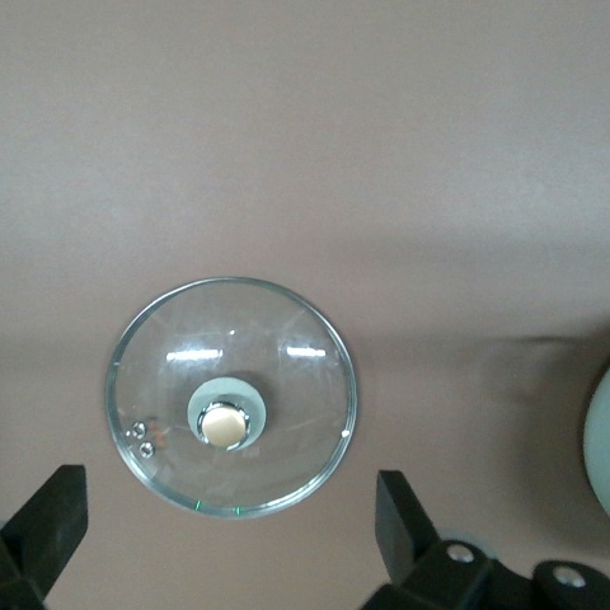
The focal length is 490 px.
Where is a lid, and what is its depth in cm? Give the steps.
Position in the image: (230, 343)
Opposite edges: (104, 397), (357, 397)
Size in the image = 357 - 104 = 253 px
True size ~ 24.3 cm
Distance from the camera = focal length * true size / size in the image = 490 * 24.3 / 253 = 47.1 cm
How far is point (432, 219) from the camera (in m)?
0.444
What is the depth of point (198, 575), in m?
0.507
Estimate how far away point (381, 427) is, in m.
0.477
